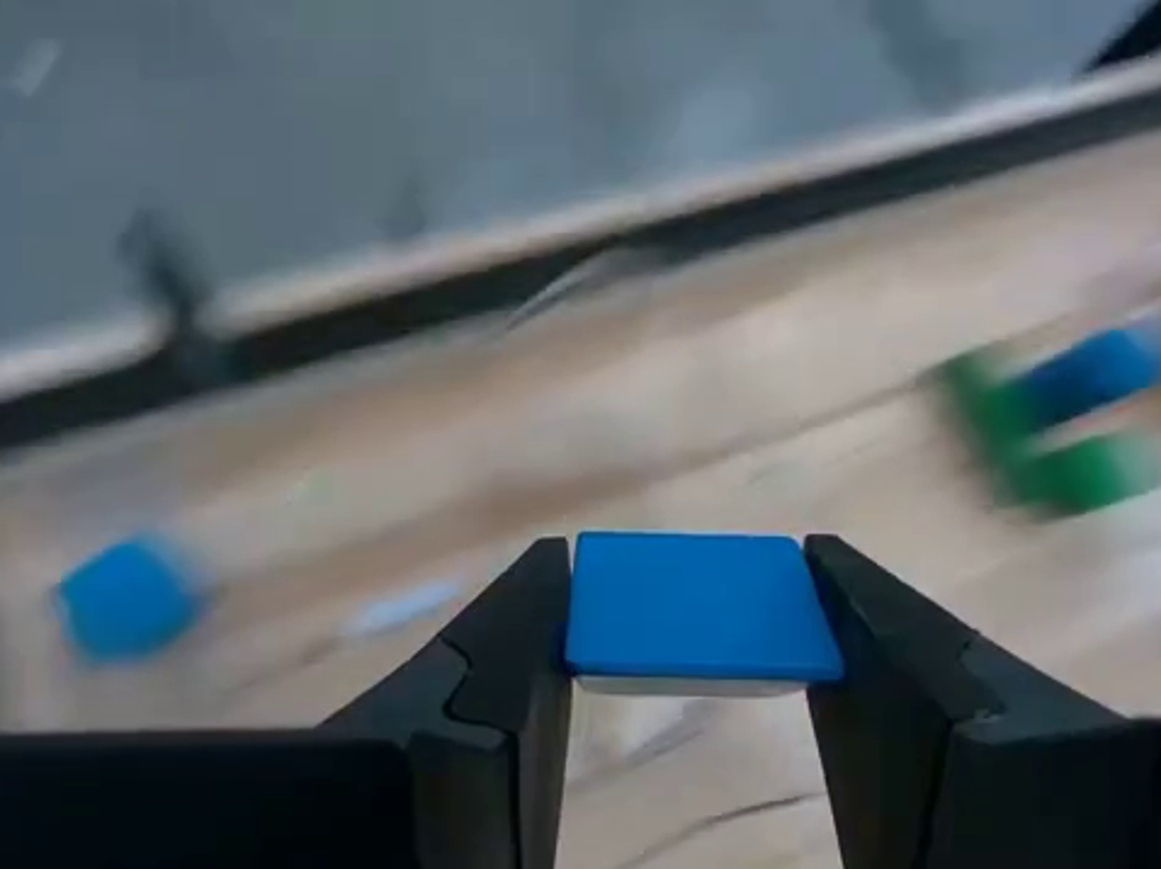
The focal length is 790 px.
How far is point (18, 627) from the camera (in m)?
0.282
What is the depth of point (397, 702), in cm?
6.2
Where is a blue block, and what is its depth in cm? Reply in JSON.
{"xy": [703, 608], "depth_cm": 8.7}
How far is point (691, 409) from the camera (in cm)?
34.5
